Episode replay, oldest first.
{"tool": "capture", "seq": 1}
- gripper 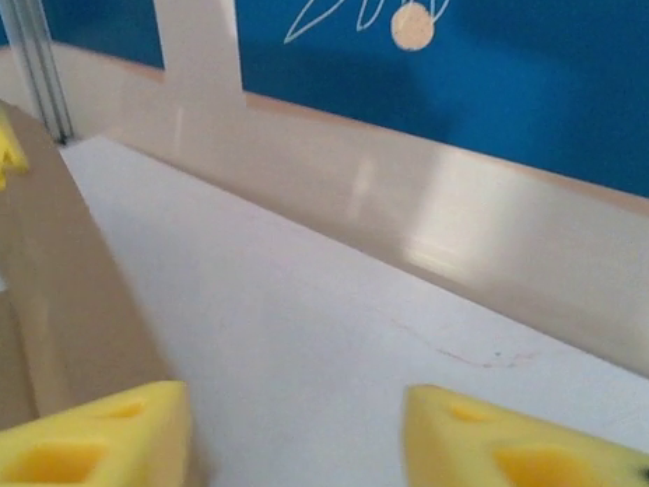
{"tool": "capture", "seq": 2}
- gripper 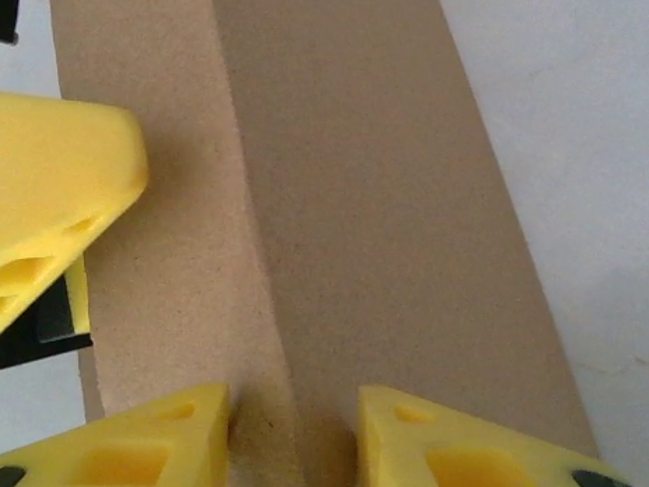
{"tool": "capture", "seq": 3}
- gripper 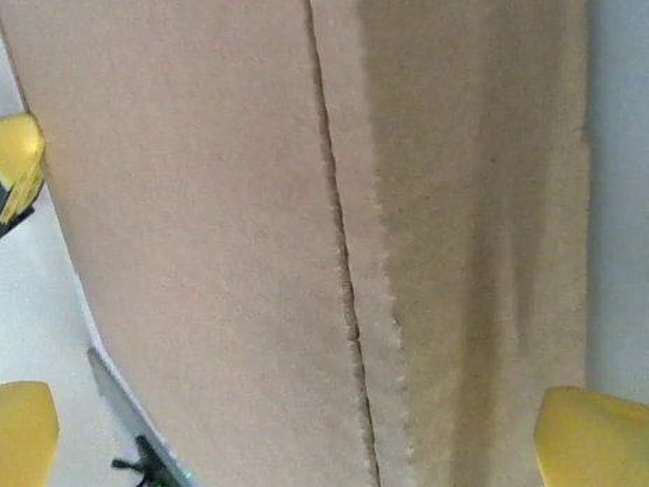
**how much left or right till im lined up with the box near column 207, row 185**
1.9 cm to the left

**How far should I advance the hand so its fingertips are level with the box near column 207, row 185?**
4.1 cm

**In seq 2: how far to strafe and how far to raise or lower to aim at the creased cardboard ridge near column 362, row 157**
1.6 cm to the right; 2.4 cm up

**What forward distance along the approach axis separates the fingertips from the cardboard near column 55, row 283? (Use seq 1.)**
12.6 cm

